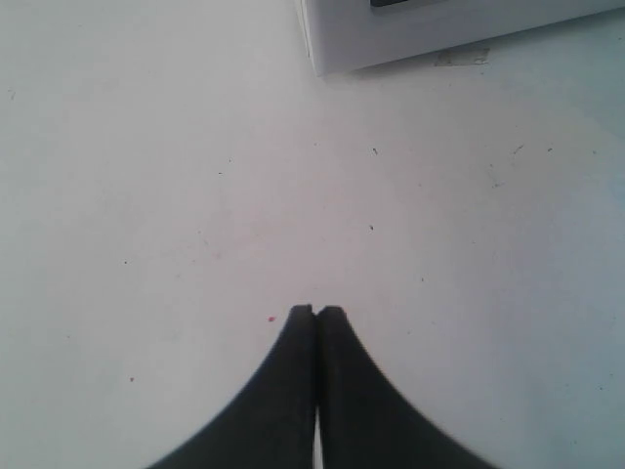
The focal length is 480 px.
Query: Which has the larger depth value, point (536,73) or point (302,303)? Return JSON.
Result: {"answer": "point (536,73)"}
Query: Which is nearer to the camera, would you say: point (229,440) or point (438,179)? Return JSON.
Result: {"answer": "point (229,440)"}
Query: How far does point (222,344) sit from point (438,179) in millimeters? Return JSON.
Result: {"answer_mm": 224}
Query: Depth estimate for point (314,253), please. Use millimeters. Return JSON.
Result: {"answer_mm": 390}
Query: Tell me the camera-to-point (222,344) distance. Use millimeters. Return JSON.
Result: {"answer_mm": 363}
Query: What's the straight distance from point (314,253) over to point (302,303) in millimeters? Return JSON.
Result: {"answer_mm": 43}
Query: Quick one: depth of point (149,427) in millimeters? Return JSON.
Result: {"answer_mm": 340}
